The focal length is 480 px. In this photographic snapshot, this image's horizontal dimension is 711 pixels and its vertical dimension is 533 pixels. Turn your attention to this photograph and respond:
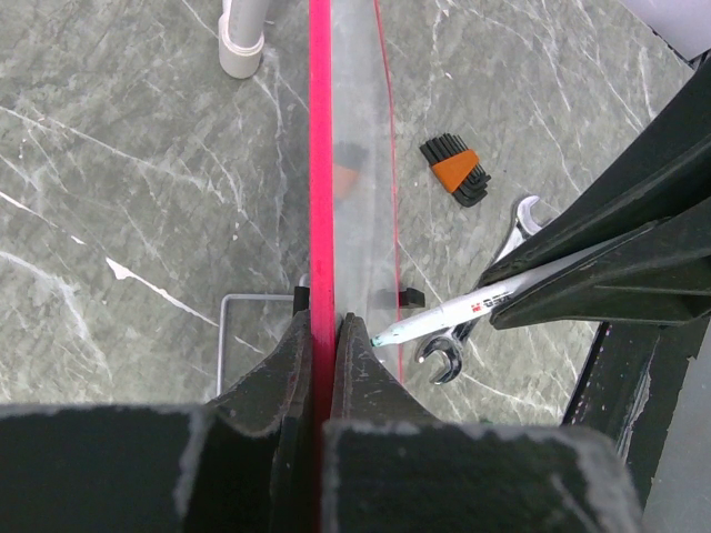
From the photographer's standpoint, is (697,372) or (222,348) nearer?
(222,348)

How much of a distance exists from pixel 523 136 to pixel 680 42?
33.1 centimetres

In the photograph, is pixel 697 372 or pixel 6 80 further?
pixel 697 372

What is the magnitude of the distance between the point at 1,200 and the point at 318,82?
1.091 feet

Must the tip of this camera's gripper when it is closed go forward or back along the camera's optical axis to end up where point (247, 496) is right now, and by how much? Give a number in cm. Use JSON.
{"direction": "back", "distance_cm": 10.3}

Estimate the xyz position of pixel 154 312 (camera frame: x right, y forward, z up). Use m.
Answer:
(-0.156, 0.370, -0.036)

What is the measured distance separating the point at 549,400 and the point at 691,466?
0.651 ft

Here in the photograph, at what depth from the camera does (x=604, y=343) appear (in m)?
0.506

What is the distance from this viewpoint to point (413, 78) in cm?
48.5

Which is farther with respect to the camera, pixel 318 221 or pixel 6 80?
pixel 6 80

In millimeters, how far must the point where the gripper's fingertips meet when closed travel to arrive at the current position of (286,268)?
267

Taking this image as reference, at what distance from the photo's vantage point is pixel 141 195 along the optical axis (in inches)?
15.01

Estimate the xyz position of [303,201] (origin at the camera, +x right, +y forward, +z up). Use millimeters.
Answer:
(-46, 424, 57)

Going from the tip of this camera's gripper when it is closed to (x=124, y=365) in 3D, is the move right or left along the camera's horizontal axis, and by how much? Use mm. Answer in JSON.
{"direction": "left", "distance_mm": 167}

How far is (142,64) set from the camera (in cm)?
39.8

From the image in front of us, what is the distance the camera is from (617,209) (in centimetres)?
16.2

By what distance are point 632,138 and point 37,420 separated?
2.184 feet

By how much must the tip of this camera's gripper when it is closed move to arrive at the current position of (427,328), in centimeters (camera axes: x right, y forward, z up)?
(3.4, 3.3, -0.5)

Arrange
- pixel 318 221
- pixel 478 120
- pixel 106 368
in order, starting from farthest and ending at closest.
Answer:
pixel 478 120
pixel 106 368
pixel 318 221

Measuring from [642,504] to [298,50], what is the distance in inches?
22.31

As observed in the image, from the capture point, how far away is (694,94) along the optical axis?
0.145 metres

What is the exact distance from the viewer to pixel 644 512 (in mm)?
485

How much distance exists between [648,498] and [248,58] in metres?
0.573

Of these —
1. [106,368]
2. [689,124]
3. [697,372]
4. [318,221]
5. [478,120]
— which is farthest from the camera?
[697,372]

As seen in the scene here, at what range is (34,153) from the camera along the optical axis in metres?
0.361

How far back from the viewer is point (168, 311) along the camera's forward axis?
0.374 metres

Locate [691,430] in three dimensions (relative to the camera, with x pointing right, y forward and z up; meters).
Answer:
(0.372, 0.525, -0.182)
